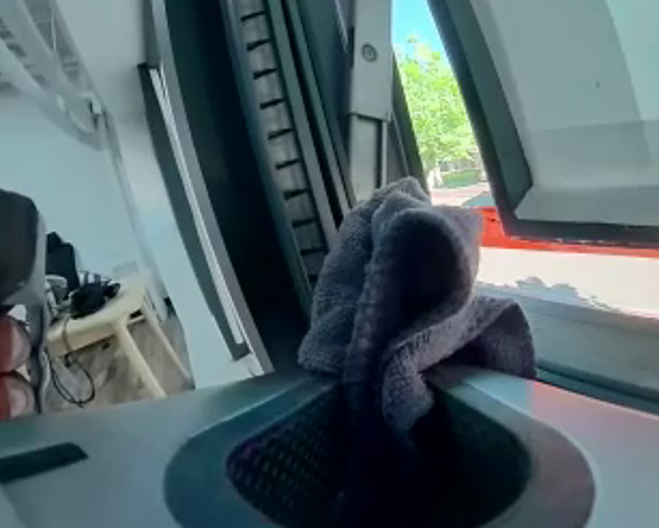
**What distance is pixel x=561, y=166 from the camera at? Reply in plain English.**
19.7cm, roughly.

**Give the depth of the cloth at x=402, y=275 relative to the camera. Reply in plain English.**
Maybe 8.6cm.

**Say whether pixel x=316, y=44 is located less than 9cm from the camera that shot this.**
Nope.

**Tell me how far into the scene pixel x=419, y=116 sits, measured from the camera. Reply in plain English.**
Looks like 22.8cm.

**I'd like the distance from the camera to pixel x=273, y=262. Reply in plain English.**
It's 17.4cm away.

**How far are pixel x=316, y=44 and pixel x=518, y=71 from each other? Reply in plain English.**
I get 15.7cm.

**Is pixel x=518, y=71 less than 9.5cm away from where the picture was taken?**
Nope.

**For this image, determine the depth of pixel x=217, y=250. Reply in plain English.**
It's 17.6cm away.

